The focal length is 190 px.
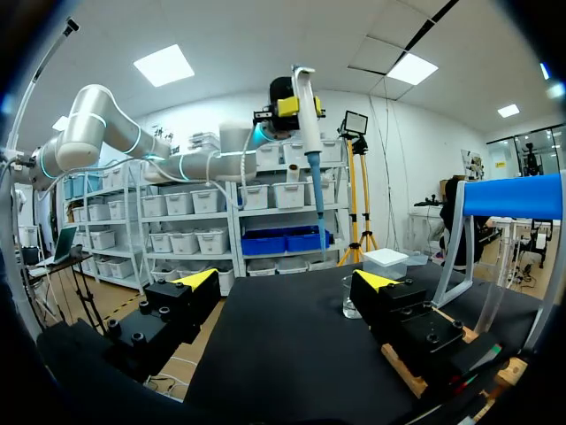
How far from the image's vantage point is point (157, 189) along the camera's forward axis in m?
2.109

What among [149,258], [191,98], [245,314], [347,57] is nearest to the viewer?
[245,314]

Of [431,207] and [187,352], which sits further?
[431,207]

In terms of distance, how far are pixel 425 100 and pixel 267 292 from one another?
3.685m

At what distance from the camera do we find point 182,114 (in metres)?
2.170

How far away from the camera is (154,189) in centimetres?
208.4

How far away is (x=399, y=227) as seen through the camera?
242.1cm

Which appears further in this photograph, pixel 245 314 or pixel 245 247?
pixel 245 247

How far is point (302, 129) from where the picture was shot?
0.752ft

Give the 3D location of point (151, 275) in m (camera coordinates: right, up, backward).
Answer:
(-1.613, -0.824, -1.690)

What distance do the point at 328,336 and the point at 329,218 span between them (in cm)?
210.6

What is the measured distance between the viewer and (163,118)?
2.143 metres

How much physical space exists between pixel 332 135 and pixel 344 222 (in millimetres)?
1158

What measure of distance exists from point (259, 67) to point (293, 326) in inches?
93.56

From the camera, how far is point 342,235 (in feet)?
7.090

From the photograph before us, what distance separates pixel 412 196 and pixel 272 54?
9.002ft

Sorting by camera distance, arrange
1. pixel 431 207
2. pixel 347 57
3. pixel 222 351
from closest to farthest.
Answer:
1. pixel 222 351
2. pixel 347 57
3. pixel 431 207

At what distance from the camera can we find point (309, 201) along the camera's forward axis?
182.7 centimetres

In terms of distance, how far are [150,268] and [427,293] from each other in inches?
101.39

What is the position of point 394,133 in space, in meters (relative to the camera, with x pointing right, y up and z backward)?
(1.698, 1.152, -2.407)

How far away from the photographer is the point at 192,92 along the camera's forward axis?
77.30 inches

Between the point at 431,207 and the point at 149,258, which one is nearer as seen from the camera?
the point at 431,207

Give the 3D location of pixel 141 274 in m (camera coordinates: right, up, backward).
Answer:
(-1.917, -0.902, -1.799)
